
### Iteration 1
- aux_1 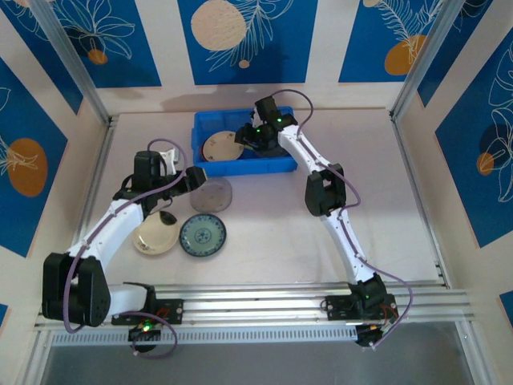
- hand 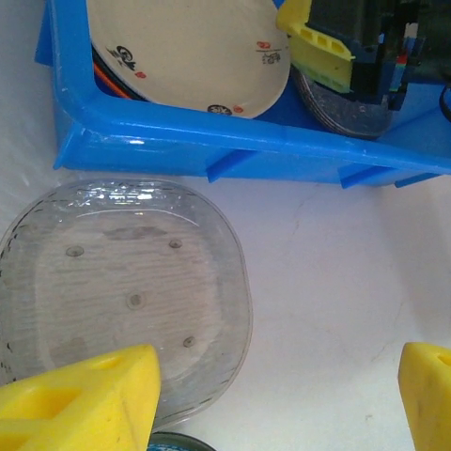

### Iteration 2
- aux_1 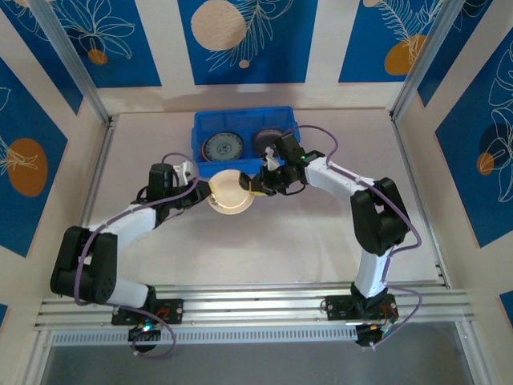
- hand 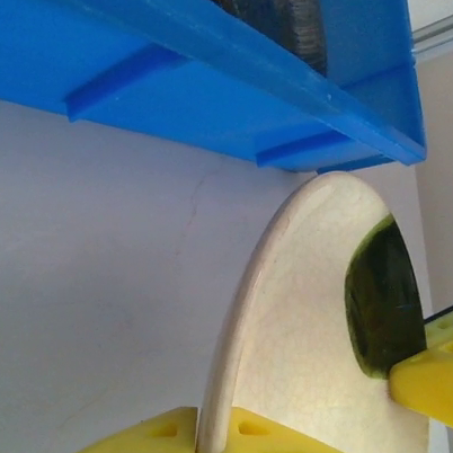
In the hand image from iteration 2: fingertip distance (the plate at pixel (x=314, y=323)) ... 0.057 m
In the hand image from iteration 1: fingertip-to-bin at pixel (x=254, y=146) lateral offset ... left: 0.012 m
